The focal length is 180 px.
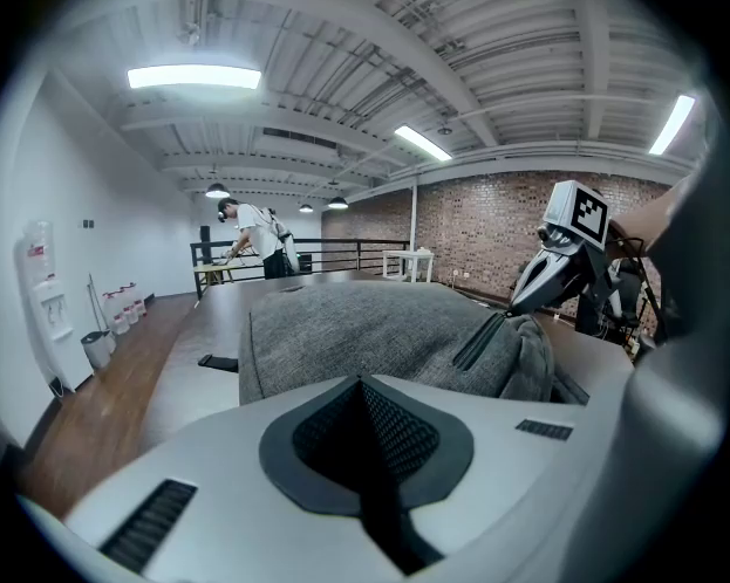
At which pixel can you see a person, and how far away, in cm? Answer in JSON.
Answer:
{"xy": [259, 235], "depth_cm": 157.1}

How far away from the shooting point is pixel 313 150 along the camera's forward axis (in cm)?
270.6

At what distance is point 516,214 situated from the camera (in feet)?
8.181

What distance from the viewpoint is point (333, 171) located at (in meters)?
4.224

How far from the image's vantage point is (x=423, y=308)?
0.536 ft

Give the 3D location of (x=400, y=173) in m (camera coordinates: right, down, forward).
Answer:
(0.894, -2.921, 3.848)

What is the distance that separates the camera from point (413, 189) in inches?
156.45

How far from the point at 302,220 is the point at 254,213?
4.569 metres

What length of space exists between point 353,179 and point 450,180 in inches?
107.29

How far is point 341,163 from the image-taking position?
3431mm

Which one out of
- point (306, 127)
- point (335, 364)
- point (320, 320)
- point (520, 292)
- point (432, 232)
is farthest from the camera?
point (432, 232)

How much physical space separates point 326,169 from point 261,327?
5.243 meters

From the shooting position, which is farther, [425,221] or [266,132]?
[425,221]

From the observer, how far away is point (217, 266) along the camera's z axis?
65.35 inches

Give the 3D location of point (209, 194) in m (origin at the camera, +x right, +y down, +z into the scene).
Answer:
(-3.120, -1.921, 2.527)

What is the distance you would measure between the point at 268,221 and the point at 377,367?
6.376 ft

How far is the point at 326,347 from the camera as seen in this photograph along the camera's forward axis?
0.124 meters

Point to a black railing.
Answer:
[339, 249]

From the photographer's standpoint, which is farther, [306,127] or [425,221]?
[425,221]
